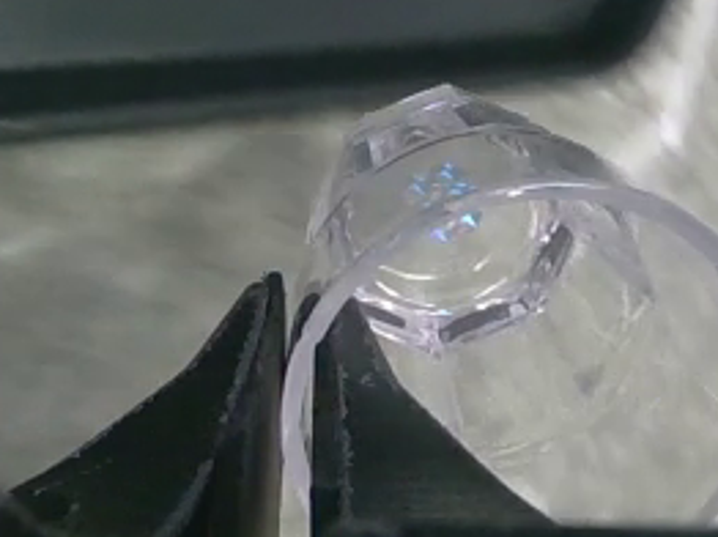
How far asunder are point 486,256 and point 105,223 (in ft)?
0.323

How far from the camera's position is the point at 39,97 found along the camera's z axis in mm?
237

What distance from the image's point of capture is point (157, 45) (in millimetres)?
254

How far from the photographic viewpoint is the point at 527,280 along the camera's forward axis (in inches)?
8.43

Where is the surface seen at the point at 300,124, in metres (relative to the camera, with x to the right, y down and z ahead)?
(-0.015, -0.038, 0.281)

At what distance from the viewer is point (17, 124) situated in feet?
0.769

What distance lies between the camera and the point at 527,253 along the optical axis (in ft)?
0.694

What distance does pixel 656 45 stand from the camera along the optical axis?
1.125 ft

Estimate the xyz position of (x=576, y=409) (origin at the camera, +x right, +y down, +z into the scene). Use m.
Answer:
(0.046, 0.029, 0.229)

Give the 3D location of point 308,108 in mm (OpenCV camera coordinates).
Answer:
(-13, -42, 278)

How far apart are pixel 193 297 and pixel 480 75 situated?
0.101 metres

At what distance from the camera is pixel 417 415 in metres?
0.099

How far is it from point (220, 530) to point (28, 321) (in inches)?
7.45

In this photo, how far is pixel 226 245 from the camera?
0.275 metres

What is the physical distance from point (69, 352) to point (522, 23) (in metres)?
0.157

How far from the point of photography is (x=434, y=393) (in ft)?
0.711
